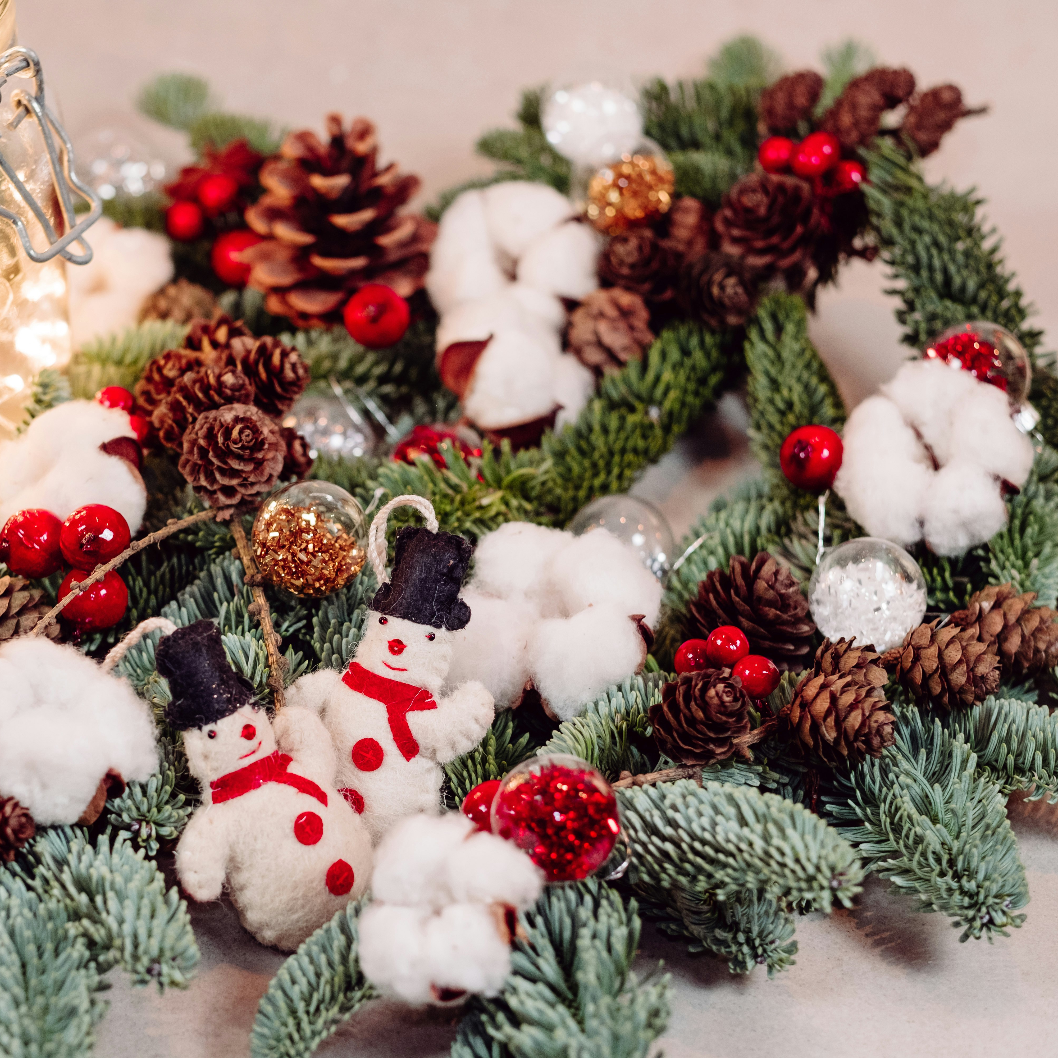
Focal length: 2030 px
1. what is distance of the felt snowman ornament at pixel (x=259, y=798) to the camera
From where the picture was taken, the felt snowman ornament at pixel (x=259, y=798) is about 49.3 centimetres away.
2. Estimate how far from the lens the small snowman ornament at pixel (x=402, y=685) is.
From where the picture was taken, the small snowman ornament at pixel (x=402, y=685) is about 51.3 centimetres away.
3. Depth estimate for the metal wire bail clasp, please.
Seen from the camera, the metal wire bail clasp lies at a depth of 58.2 centimetres.
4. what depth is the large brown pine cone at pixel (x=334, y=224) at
The picture puts the large brown pine cone at pixel (x=334, y=224) at a depth of 67.2 centimetres.
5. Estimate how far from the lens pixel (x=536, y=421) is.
Relative to the camera, pixel (x=536, y=421) sits at a depth of 64.9 centimetres.
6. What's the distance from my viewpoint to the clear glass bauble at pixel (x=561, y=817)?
Seen from the camera, the clear glass bauble at pixel (x=561, y=817) lies at a depth of 46.9 centimetres.
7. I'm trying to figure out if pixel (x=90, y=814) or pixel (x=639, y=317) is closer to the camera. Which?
Of pixel (x=90, y=814) and pixel (x=639, y=317), the camera is closer to pixel (x=90, y=814).
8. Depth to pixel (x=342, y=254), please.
Looking through the camera, pixel (x=342, y=254) is about 68.0 centimetres away.
